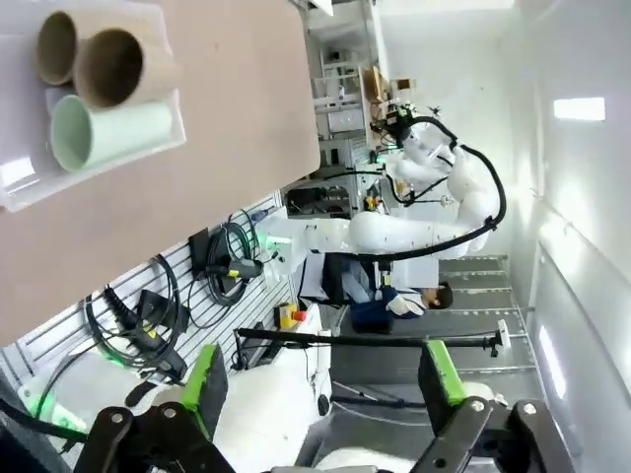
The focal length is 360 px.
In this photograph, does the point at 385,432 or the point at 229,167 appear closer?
the point at 229,167

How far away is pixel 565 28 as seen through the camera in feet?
8.90

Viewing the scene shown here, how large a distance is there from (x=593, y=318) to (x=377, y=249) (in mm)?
2867

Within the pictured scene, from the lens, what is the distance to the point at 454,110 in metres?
5.05

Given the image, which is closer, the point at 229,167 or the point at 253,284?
the point at 229,167

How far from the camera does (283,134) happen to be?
95.5 cm

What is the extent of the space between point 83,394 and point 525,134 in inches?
211.88

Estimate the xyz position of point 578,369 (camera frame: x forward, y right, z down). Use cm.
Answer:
(262.5, 253.7, 123.2)

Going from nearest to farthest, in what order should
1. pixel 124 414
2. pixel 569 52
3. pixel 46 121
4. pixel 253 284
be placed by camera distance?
pixel 124 414 < pixel 46 121 < pixel 253 284 < pixel 569 52

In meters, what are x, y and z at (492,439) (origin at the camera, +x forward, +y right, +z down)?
(0.087, 0.053, 0.060)

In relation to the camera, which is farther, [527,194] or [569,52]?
[527,194]

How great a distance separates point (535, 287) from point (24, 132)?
483.8 centimetres

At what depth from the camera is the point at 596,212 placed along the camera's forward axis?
259.9 cm

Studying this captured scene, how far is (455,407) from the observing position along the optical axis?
3.69 inches

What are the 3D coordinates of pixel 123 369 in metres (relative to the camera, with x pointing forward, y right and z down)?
(0.513, -0.321, 0.214)

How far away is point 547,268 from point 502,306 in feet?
2.82

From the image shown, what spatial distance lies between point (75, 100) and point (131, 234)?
0.717 ft

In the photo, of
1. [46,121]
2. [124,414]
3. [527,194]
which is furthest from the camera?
[527,194]

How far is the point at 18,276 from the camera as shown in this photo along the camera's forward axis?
296 mm

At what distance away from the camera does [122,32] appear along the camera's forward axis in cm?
30.0

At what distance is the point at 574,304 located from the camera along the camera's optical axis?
292.7 centimetres

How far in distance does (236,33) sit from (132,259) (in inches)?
21.94

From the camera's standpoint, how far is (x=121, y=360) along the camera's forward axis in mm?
555
